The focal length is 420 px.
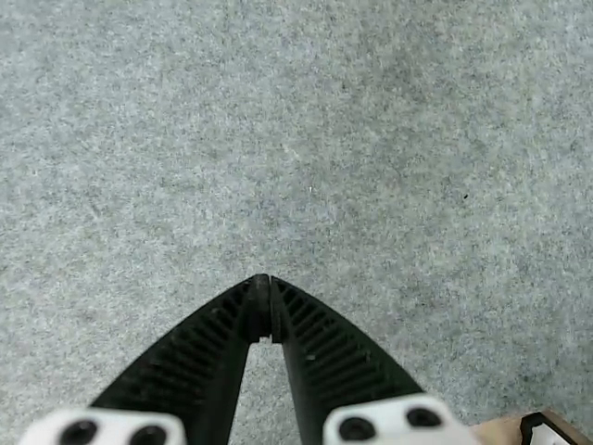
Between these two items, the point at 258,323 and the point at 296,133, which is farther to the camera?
the point at 296,133

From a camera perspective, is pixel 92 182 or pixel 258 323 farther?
pixel 92 182

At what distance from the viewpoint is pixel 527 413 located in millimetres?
289

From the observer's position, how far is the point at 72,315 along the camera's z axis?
0.266 m

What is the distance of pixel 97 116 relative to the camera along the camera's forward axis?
26.1 cm

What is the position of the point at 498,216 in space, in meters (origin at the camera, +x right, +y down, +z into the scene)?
(0.141, -0.001, 0.280)

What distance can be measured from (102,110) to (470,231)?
24.7 centimetres

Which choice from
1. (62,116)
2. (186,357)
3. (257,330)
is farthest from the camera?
(62,116)

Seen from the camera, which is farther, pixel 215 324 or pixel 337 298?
pixel 337 298

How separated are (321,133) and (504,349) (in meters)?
0.190

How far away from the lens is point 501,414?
0.288 metres

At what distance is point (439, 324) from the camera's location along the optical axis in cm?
28.2

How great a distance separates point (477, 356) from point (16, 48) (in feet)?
1.156

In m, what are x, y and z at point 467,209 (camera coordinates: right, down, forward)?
(0.120, -0.006, 0.278)

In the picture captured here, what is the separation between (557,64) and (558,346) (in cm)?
18.9

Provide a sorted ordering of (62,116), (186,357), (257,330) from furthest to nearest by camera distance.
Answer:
1. (62,116)
2. (257,330)
3. (186,357)

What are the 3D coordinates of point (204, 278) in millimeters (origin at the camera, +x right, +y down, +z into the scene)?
(-52, 39, 270)

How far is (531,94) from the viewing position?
27.7cm

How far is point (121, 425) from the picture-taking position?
0.233 feet

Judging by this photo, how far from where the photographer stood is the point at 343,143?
27.1 cm

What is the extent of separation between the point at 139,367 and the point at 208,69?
8.40 inches

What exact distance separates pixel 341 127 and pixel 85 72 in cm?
16.1

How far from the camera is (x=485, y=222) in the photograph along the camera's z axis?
11.01 inches
